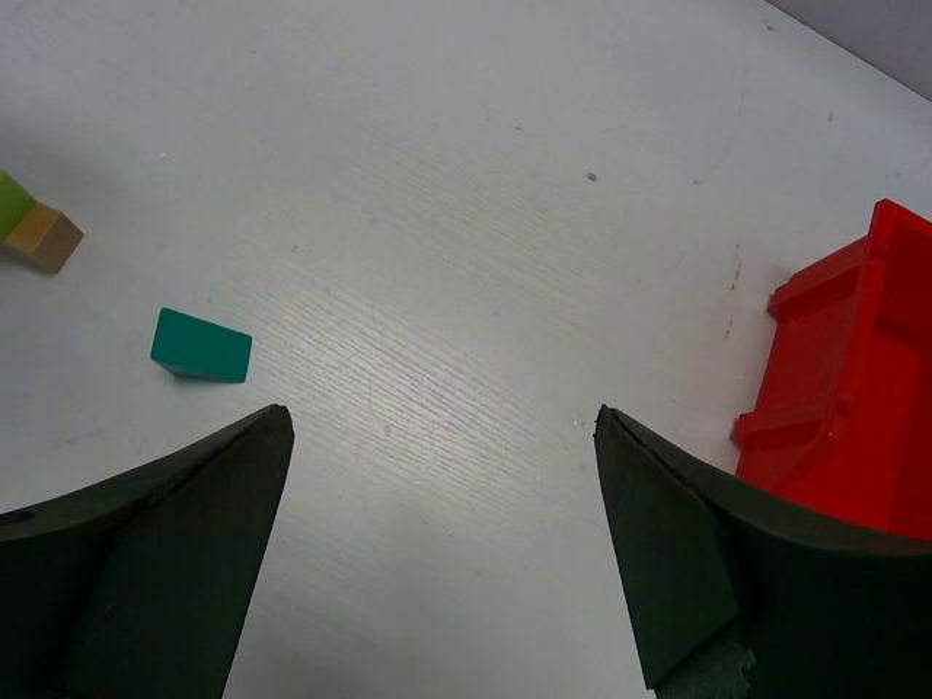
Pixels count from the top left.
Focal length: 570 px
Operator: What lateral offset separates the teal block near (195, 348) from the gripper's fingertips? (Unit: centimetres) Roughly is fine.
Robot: Left by 12 centimetres
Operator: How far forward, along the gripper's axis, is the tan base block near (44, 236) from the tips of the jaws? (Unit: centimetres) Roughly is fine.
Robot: 13 centimetres
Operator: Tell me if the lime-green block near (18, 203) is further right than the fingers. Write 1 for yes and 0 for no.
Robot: 0
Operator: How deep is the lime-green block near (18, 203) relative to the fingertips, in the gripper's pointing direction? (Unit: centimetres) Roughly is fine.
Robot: 14 centimetres
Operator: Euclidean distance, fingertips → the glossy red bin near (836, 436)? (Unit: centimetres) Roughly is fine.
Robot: 20 centimetres
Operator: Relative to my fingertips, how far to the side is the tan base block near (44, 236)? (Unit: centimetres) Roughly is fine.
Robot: Left by 20 centimetres
